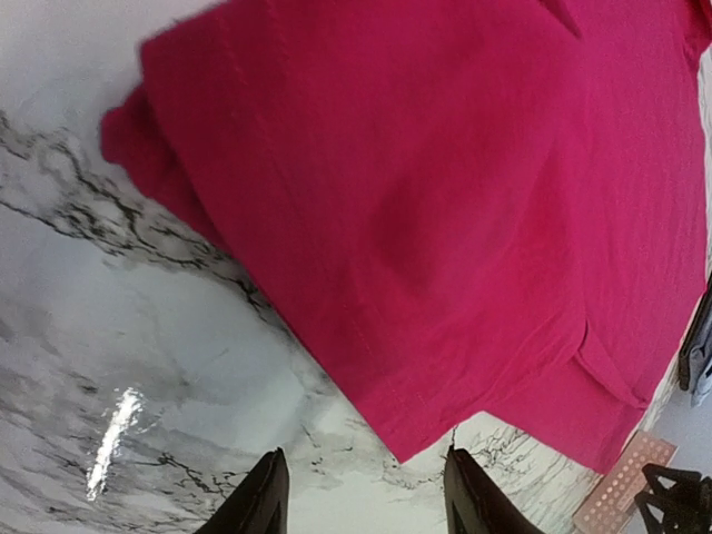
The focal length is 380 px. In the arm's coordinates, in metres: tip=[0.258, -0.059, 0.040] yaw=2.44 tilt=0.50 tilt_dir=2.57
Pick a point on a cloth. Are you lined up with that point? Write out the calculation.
Cloth: at (525, 277)
Where the gripper would land: (315, 397)
Gap right in the image ≈ 0.094 m
Gap up in the image ≈ 0.027 m
Image right, in the arm's axes = (cos(yaw), sin(yaw)) = (cos(2.44), sin(2.44)) = (-0.764, 0.645)
Image up, in the arm's axes = (-sin(yaw), cos(yaw)) = (-0.645, -0.764)
Move = gap right * image right + gap up * image up = 0.094 * (-0.764, 0.645) + 0.027 * (-0.645, -0.764) = (-0.089, 0.040) m
Goal = tip + move = (0.258, -0.059) + (-0.089, 0.040) = (0.169, -0.019) m
Length of the move = sqrt((-0.089)^2 + 0.040^2) = 0.098 m
Lined up (within 0.02 m)? 0.098 >= 0.02, so no
